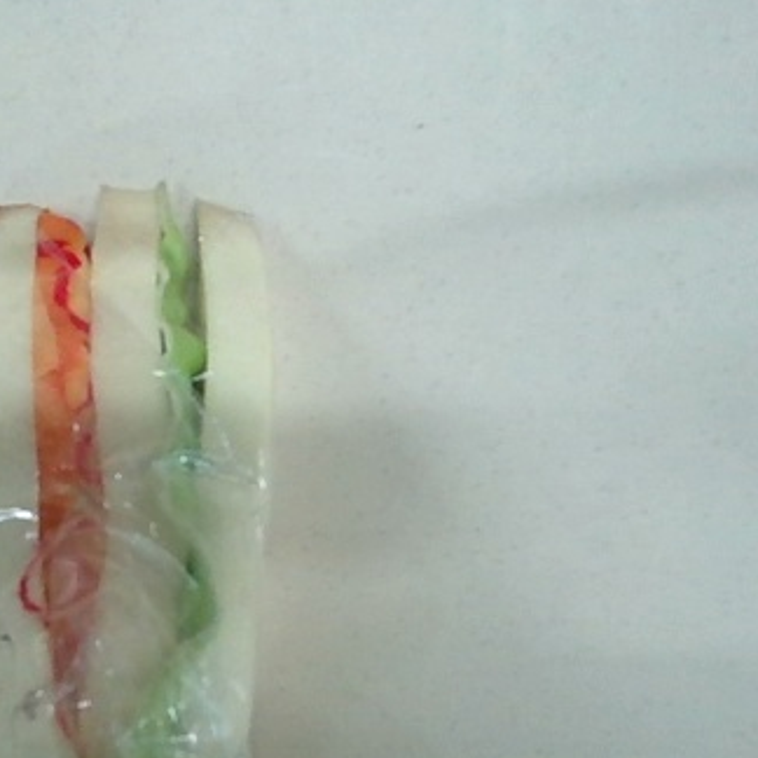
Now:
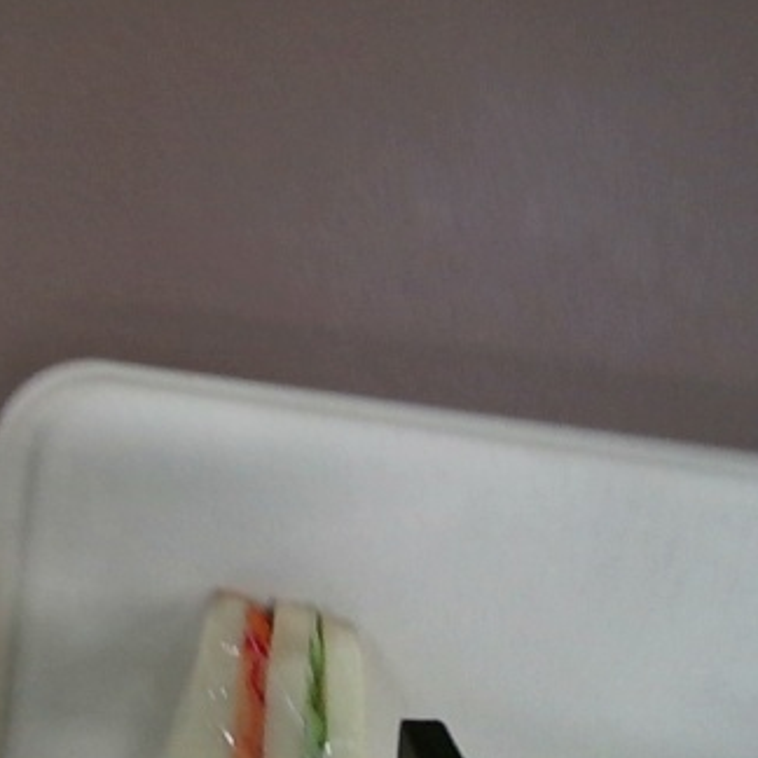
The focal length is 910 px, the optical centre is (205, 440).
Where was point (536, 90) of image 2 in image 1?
out of view
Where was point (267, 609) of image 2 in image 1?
[83, 222]
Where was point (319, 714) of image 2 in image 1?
[191, 334]
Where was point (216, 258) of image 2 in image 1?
out of view
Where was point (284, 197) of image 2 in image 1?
out of view
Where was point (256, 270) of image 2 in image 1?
out of view
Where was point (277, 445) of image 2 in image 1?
out of view
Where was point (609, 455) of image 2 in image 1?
out of view
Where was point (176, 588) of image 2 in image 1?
out of view
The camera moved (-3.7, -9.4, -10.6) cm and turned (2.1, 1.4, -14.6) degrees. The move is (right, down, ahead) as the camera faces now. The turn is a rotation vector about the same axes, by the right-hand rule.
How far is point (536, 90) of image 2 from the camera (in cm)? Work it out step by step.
Match in image 1: out of view, so can't triangulate
Depth ≈ 25.9 cm
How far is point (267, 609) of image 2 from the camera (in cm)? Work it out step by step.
Match in image 1: (83, 222)
Lens distortion: small
Corrected for the turn = (83, 222) rotated by (-2.1, -1.4, 14.6) degrees = (116, 230)
Disparity in y = 230 - 609 = -379 px
Pixels from centre = 230 - 440 = -210 px
Depth = (focal length · move down - pixels from centre · move ahead) / disparity = (910 · (-9.4) - (-210) · (-10.6)) / (-379) = (-8554 - 2226) / (-379) = -10780 / (-379) = 28.4 cm
